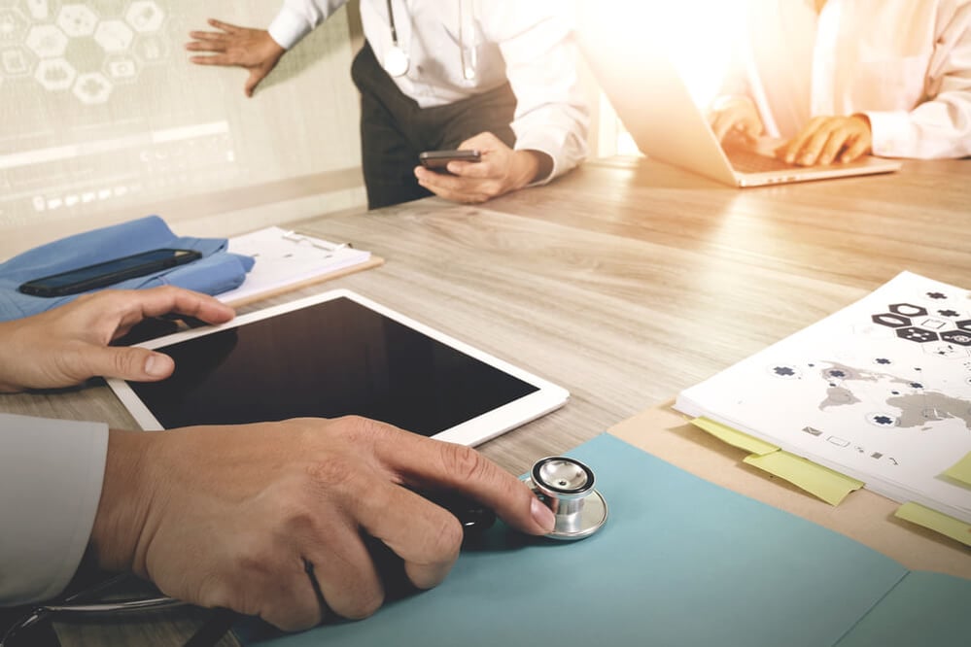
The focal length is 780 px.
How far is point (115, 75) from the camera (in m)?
1.095
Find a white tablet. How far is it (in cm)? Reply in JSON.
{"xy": [337, 375], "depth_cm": 49.1}
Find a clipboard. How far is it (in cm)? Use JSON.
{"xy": [291, 263], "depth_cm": 67.6}
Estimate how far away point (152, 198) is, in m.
1.198
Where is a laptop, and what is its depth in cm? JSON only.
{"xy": [689, 124], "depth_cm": 83.0}
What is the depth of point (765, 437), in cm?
40.6
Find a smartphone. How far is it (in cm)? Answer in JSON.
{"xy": [107, 272], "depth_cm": 61.8}
